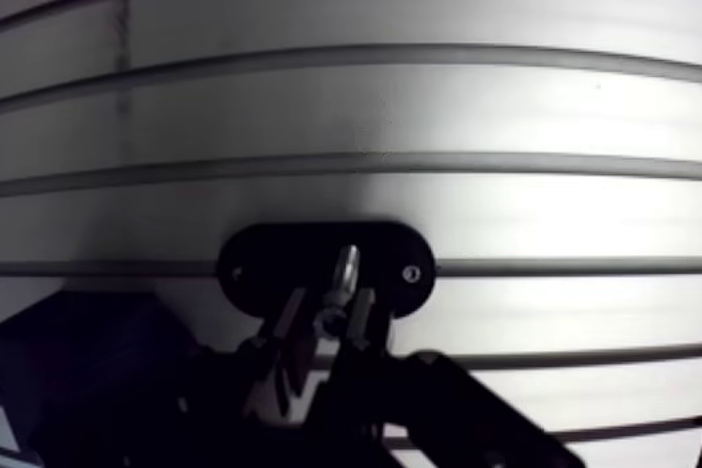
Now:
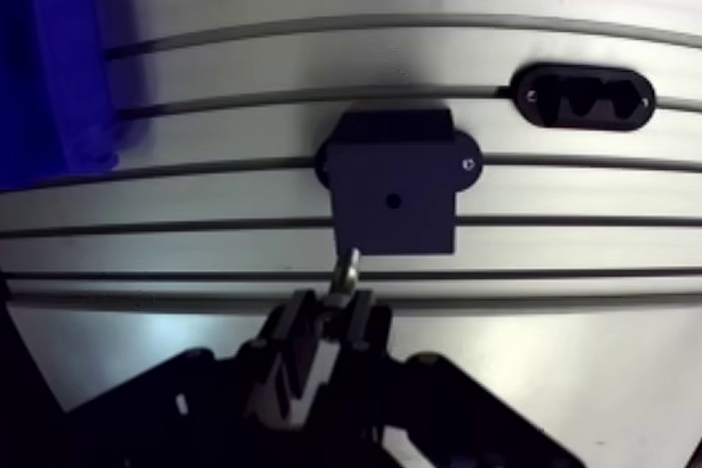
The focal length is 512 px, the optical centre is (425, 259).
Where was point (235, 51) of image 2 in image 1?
out of view
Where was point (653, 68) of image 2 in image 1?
[433, 215]
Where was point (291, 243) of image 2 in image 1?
hidden
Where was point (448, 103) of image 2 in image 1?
[155, 284]
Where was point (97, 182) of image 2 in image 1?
out of view
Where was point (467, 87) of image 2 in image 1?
[177, 262]
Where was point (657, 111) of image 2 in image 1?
[450, 281]
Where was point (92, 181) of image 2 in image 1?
out of view
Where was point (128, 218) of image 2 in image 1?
out of view
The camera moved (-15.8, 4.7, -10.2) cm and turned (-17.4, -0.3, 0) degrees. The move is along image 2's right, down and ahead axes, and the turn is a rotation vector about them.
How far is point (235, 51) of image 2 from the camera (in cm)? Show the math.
In image 1: out of view, so can't triangulate
Estimated depth ≈ 31.4 cm
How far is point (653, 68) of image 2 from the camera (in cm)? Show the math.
In image 1: (433, 215)
Lens distortion: too large to triangulate
Estimated depth ≈ 32.1 cm
